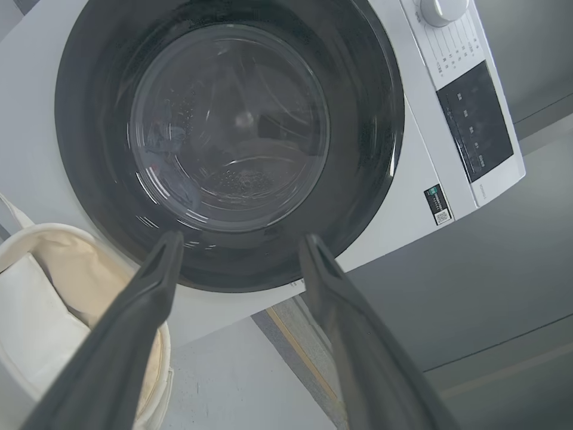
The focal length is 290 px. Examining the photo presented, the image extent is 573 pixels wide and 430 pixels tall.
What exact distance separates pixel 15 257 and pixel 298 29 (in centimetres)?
54.0

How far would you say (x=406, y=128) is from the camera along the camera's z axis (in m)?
0.481

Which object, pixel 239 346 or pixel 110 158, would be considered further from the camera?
pixel 239 346

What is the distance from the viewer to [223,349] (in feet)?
3.549

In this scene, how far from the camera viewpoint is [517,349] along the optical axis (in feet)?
6.287

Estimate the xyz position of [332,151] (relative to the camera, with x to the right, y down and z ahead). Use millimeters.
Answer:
(72, -100, 485)

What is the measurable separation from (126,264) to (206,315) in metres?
0.192

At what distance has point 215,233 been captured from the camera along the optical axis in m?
0.530

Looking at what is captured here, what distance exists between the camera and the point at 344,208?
481mm

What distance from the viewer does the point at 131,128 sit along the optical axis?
1.557 ft

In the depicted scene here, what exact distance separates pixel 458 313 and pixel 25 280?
2089mm

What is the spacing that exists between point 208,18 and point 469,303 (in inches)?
78.95

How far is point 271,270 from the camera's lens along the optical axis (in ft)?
1.672

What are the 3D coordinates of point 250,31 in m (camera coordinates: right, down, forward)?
(-0.054, -0.274, 0.439)

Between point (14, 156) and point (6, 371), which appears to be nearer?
point (6, 371)

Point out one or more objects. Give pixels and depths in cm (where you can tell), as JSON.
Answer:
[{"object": "dark control panel", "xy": [473, 119], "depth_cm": 47.4}, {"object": "white dial", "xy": [442, 9]}]

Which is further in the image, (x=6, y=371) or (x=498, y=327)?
(x=498, y=327)

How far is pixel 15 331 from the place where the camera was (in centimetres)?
38.9
